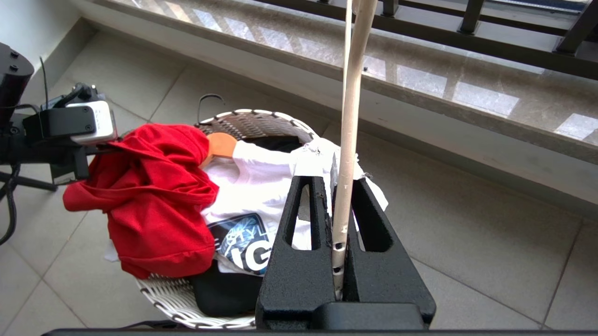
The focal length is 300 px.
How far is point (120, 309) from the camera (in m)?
0.83
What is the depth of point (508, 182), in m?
0.63
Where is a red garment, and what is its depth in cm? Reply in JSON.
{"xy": [148, 185], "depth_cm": 40.6}
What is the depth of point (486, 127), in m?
0.49
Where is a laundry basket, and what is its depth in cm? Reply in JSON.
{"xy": [248, 124], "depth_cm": 53.3}
